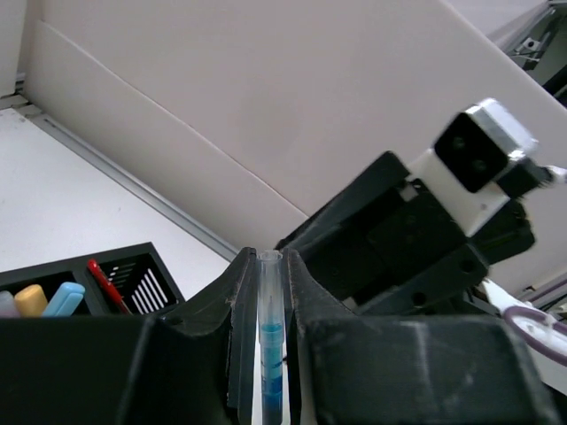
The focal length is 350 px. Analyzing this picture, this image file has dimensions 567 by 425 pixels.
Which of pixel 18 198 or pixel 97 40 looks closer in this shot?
pixel 18 198

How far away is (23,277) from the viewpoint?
32.9cm

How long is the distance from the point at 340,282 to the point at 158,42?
1.796ft

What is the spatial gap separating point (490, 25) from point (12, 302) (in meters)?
1.70

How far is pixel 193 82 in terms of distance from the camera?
1.976ft

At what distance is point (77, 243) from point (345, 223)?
0.47 meters

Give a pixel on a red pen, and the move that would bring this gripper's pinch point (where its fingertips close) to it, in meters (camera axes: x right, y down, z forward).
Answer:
[108,283], offset (-0.193, 0.058, 0.236)

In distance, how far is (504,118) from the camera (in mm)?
190

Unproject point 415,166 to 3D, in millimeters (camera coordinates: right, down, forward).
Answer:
(85, -33, 227)

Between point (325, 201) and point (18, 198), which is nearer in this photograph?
point (18, 198)

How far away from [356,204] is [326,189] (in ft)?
1.45

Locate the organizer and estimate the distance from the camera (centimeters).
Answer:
(133,276), 45.2 centimeters

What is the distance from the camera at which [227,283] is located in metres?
0.10

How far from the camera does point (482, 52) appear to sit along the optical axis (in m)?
0.49

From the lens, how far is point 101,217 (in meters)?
0.58

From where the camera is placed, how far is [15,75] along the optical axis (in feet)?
2.11

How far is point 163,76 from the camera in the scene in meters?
0.61

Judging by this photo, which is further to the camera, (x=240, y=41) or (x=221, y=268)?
(x=221, y=268)

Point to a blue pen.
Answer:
[271,341]

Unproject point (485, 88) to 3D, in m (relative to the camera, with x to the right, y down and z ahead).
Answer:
(0.299, -0.193, 0.514)
